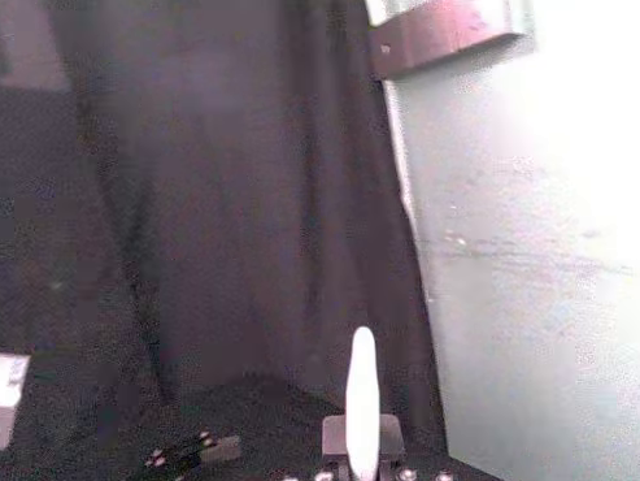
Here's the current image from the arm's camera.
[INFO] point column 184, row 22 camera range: 79.9 cm
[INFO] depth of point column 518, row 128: 74.3 cm
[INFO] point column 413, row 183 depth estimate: 92.9 cm
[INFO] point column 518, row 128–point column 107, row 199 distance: 62.0 cm
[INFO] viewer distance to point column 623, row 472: 72.8 cm
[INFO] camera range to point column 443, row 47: 76.4 cm
